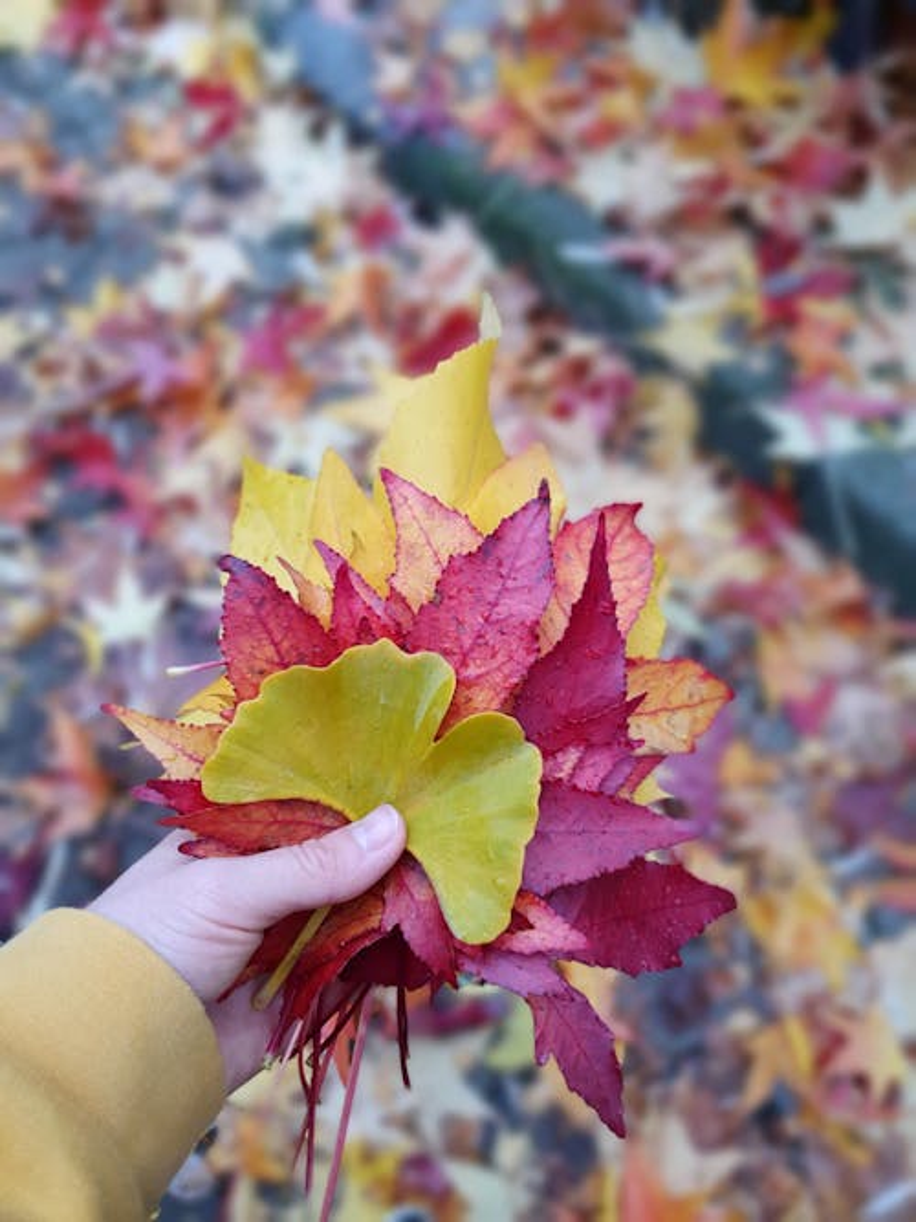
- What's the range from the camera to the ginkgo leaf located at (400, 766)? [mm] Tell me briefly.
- Depth: 525 mm.
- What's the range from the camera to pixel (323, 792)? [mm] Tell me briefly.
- Depth: 535 mm.
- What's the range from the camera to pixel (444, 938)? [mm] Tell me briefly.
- Depth: 512 mm.
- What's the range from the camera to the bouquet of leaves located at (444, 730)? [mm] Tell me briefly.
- Depth: 524 mm.
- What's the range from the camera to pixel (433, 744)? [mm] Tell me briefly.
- Depth: 515 mm.
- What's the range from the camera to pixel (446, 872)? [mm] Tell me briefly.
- Depth: 518 mm.
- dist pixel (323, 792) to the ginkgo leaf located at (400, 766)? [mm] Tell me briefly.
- 26 mm or so.
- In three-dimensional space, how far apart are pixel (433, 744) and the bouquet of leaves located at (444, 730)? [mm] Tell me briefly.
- I get 11 mm.
